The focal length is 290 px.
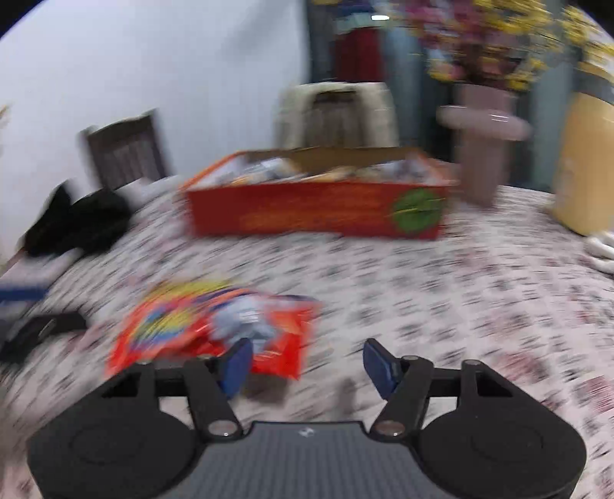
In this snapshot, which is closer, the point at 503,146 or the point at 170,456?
the point at 170,456

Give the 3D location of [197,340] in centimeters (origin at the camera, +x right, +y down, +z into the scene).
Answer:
(-6.3, 3.6, 15.0)

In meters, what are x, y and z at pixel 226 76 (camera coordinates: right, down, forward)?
(-0.502, -1.226, 1.381)

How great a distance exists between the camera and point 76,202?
399mm

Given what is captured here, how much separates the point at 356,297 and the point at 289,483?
0.677 feet

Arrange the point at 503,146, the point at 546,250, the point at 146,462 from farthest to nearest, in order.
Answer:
the point at 503,146, the point at 546,250, the point at 146,462

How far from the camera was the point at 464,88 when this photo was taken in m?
0.33

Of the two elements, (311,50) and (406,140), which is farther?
(406,140)

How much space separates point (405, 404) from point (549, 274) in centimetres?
31.1

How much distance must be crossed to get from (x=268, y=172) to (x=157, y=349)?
391 mm

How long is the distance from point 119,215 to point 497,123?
621 millimetres

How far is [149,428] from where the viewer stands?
0.163 feet

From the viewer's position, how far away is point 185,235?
0.37 metres

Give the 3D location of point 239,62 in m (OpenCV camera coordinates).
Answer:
(-0.421, -1.312, 1.346)

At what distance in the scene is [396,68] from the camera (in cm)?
149.9

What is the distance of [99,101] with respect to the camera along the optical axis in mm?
637

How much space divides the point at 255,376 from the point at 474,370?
0.14 meters

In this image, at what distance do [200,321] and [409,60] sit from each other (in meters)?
2.13

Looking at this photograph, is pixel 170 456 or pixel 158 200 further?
pixel 158 200

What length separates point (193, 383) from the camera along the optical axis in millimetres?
74

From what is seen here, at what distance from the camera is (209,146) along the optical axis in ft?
4.95

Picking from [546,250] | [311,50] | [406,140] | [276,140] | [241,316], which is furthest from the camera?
[406,140]

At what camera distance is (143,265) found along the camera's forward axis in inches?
12.24
